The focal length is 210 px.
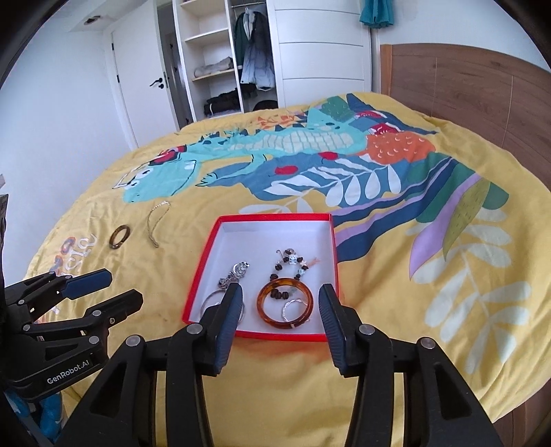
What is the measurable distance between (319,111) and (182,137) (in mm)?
736

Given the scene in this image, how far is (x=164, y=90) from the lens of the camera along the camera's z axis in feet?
4.42

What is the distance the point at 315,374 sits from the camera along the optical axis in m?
0.20

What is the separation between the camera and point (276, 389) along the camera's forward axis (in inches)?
7.67

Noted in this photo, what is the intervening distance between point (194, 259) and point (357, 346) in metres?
0.34

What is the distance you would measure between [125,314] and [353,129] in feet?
2.74

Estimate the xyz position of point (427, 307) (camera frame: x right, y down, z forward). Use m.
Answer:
(0.204, 0.102, 0.230)

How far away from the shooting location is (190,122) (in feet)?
5.82

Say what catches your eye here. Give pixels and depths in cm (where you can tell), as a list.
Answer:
- chain (153, 224)
- amber bangle (265, 311)
- red box (276, 217): 36.7 cm
- bedspread (396, 309): 23.8 cm

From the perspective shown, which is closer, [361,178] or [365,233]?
[365,233]

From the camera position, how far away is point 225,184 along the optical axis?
1.725 feet

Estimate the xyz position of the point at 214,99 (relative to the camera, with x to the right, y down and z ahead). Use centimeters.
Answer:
(-55.2, -112.7, 145.4)

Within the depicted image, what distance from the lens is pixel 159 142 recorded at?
3.414 feet

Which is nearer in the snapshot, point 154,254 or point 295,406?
point 295,406

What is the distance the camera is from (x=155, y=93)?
138.5 cm

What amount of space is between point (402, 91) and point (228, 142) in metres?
1.04

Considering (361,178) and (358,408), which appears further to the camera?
(361,178)

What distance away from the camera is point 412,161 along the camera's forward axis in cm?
43.4
